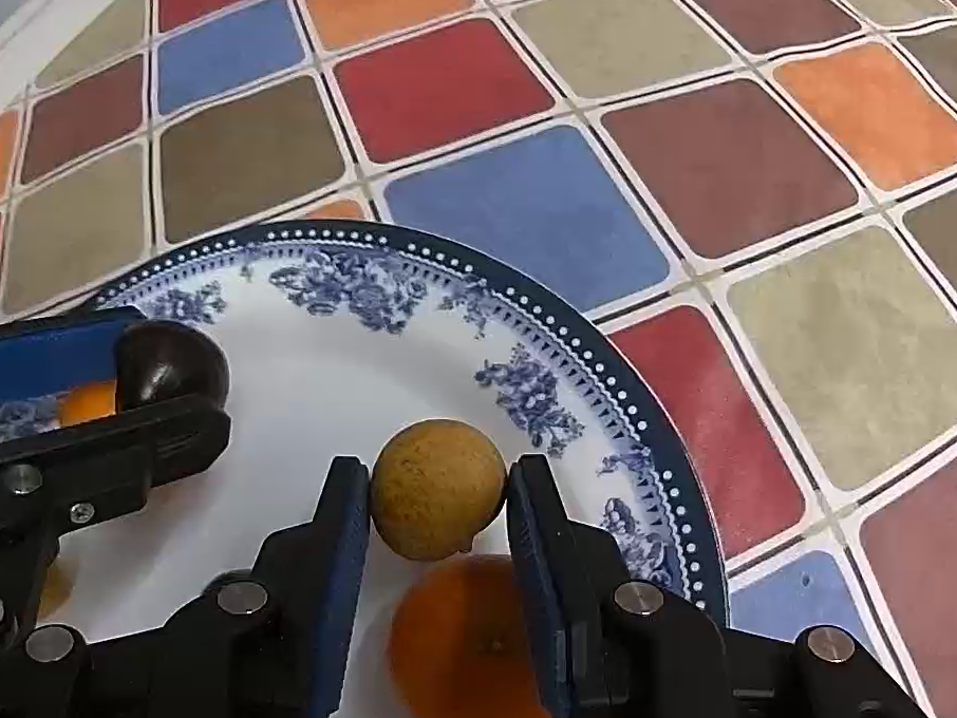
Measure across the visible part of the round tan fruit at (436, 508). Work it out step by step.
Physical span ~ 2.7 cm
Edge pixels: (432, 560), (444, 418)
Span in the image = sqrt((444 - 432)**2 + (560 - 418)**2) = 143 px
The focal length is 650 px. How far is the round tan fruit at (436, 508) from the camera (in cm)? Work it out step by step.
Depth = focal length * physical span / span in the image = 650 * 2.7 / 143 = 12.3 cm
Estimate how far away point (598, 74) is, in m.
0.223
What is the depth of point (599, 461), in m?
0.141
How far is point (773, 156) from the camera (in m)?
0.192
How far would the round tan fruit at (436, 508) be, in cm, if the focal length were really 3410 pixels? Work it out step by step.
Depth = focal length * physical span / span in the image = 3410 * 2.7 / 143 = 64.4 cm
